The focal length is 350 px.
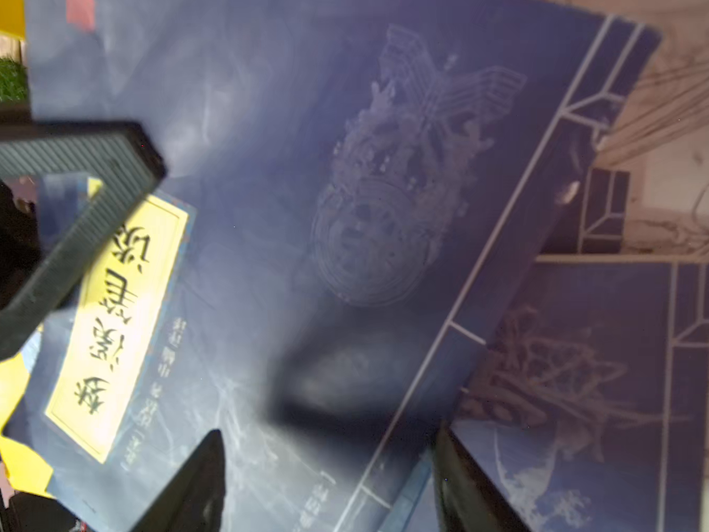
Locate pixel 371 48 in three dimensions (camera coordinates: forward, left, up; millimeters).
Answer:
(80, -4, 47)

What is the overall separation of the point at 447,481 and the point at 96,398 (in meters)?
0.122

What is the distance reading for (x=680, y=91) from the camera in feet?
0.315

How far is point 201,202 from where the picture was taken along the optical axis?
9.8 centimetres

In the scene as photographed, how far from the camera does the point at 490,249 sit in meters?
0.085

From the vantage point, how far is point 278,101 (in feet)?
0.279

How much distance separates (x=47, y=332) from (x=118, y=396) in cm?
3.4

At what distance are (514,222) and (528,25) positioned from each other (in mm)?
39

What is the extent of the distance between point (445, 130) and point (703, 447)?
9.5 centimetres

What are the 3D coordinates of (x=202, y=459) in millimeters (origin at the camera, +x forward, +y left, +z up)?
(80, 35, -41)

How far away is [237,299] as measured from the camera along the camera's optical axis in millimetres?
105

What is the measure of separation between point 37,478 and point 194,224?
13.7 centimetres

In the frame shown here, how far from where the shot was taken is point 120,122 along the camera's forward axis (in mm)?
86

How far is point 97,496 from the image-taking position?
0.137 meters

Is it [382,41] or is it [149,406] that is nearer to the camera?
[382,41]

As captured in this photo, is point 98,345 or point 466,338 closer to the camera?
point 466,338

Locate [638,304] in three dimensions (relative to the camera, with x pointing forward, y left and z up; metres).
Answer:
(0.090, -0.066, -0.008)

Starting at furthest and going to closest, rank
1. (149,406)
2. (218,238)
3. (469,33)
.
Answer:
1. (149,406)
2. (218,238)
3. (469,33)

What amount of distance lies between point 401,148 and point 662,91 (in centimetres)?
7.2

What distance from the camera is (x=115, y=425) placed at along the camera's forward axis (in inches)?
4.97

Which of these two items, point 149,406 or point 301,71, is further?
point 149,406

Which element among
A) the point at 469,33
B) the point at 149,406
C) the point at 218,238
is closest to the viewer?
the point at 469,33

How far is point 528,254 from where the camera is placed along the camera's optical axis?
0.274 ft
